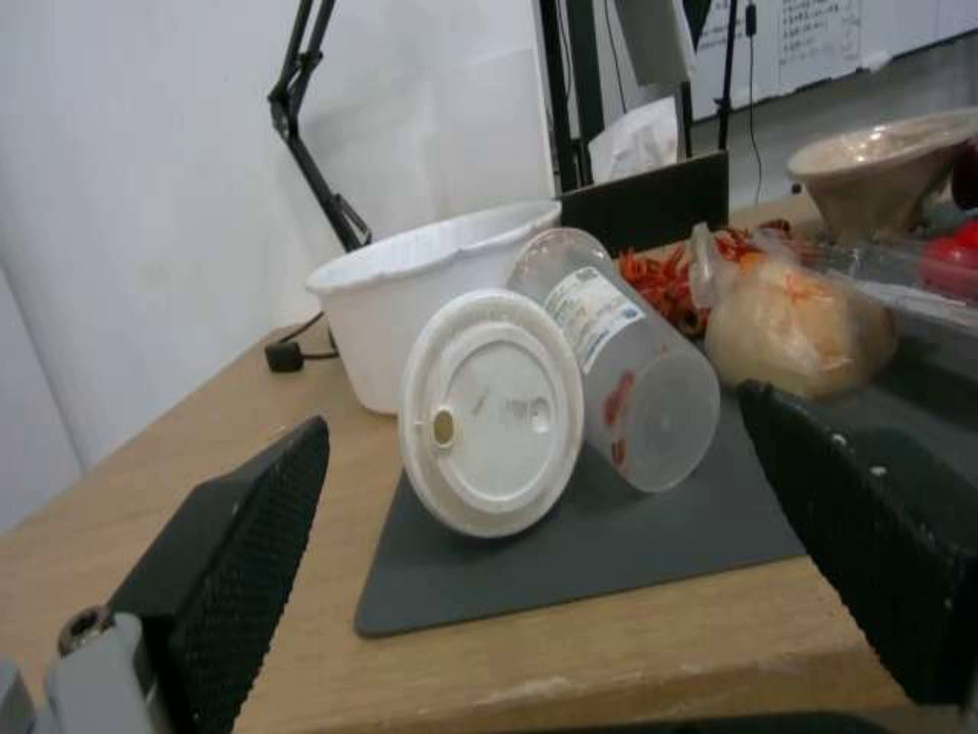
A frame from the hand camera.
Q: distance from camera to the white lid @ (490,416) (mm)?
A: I'd say 225 millimetres.
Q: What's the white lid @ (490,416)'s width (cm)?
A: It measures about 8.7 centimetres.
